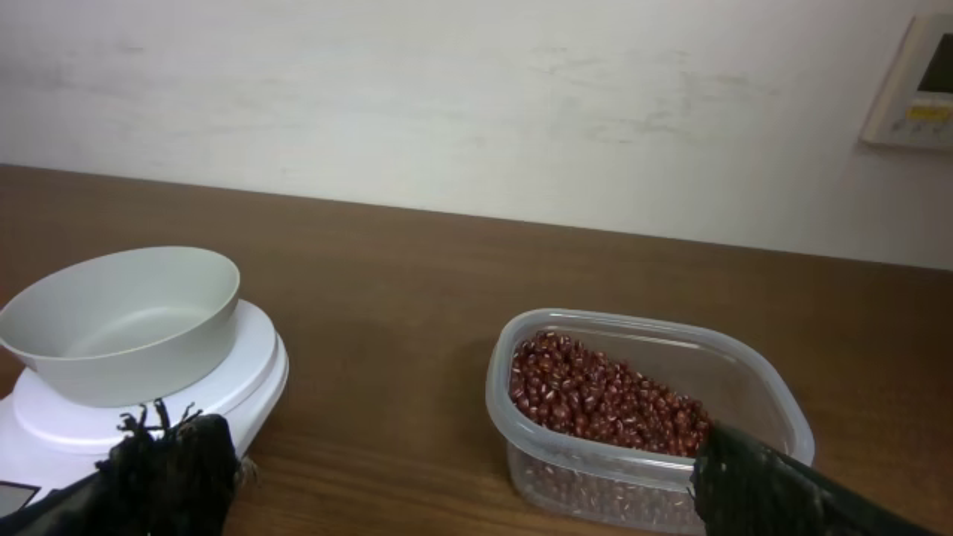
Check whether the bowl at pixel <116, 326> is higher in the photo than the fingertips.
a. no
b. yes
b. yes
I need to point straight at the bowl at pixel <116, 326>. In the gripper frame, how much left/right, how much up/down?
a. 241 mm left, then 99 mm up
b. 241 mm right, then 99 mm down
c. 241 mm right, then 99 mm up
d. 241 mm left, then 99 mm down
d. 241 mm left, then 99 mm down
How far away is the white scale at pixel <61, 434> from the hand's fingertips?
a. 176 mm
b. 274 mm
b. 274 mm
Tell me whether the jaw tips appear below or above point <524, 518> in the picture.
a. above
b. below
a. above
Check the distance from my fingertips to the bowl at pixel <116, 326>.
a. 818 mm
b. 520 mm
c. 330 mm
c. 330 mm
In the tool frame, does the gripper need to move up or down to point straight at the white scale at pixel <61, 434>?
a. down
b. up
a. down
